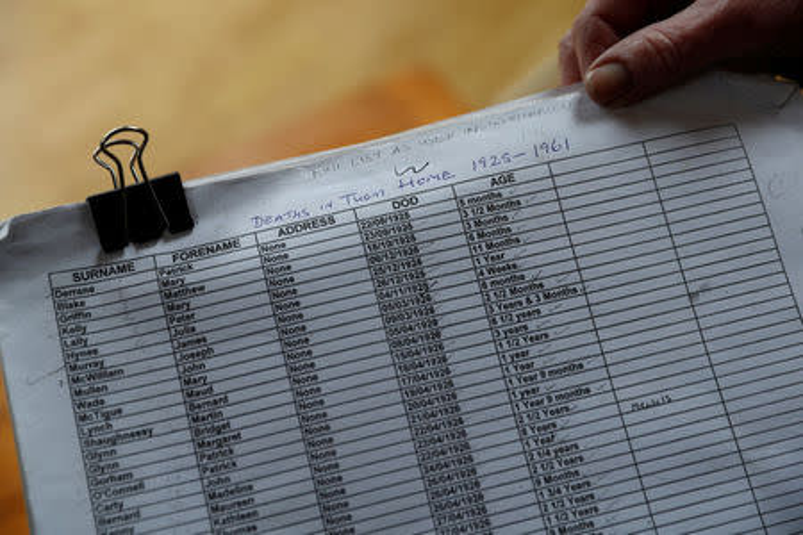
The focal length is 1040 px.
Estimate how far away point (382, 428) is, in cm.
33.6
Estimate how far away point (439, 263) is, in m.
0.344
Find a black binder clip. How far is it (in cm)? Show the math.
Position in the image: (136, 198)
Opposite edges: (113, 131), (150, 239)
Size in pixels = sqrt((150 - 113)^2 + (239 - 131)^2) = 114 px
Physical size ≈ 3.8 cm
Distance = focal length * physical size / size in pixels = 1040 * 3.8 / 114 = 34.7 cm
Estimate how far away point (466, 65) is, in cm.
46.3
